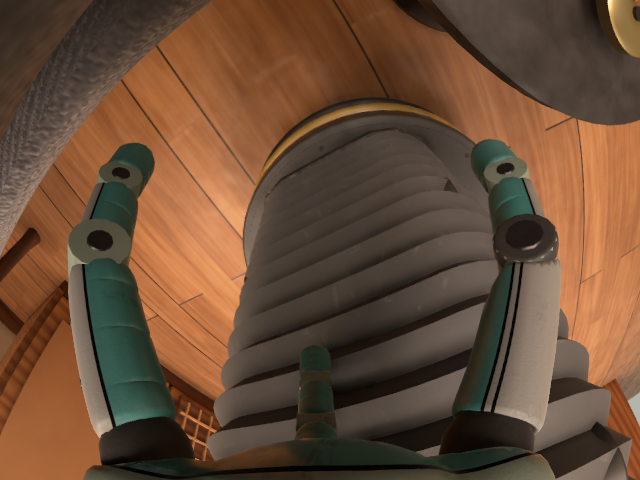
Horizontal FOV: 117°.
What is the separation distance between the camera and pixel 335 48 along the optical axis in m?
0.593

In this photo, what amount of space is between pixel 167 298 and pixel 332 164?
2.843ft

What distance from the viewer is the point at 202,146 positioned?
0.716 meters

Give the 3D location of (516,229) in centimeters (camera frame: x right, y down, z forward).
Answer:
(5.0, -0.3, 6.9)

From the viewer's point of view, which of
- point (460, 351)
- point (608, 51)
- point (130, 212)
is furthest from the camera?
point (608, 51)

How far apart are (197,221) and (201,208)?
4.6 centimetres

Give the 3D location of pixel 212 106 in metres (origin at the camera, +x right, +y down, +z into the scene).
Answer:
(-0.252, -0.313, 0.661)

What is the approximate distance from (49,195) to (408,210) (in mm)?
1113

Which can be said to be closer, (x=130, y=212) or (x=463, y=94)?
(x=130, y=212)

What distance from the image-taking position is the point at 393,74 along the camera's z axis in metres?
0.623

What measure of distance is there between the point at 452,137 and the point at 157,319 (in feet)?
3.784

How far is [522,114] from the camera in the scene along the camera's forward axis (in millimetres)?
655

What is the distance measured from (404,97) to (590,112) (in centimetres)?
47.3

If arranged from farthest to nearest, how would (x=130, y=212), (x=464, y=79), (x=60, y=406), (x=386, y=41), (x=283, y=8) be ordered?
(x=60, y=406), (x=464, y=79), (x=386, y=41), (x=283, y=8), (x=130, y=212)

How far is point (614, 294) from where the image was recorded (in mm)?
1066

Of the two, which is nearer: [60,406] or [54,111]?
[54,111]

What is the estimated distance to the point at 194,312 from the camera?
1.050 meters

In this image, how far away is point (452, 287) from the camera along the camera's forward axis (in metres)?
0.183

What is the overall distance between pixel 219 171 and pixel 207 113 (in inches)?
6.02

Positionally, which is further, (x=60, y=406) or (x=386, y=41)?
(x=60, y=406)

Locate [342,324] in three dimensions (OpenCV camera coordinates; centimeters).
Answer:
(1.5, 5.7, 20.5)

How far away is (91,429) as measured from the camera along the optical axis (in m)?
0.743

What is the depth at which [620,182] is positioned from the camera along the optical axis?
0.739 m
